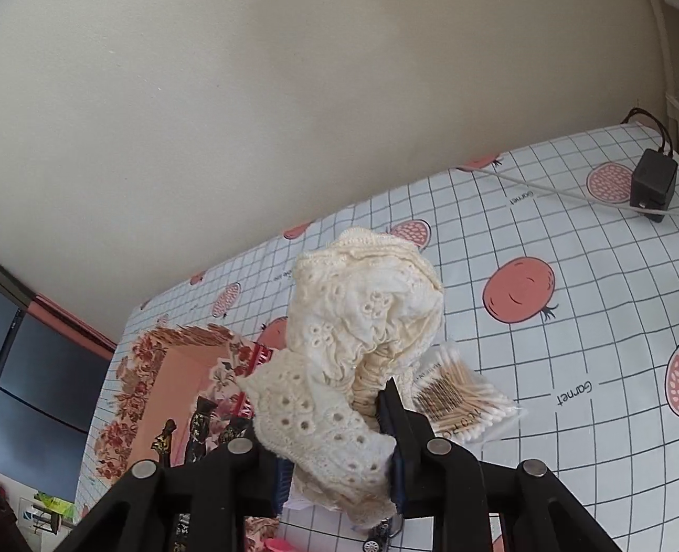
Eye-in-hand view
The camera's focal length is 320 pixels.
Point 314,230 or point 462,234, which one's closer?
point 462,234
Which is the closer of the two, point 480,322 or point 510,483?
point 510,483
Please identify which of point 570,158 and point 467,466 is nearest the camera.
point 467,466
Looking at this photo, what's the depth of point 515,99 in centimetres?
34.1 centimeters
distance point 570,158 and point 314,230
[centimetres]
37.1 centimeters
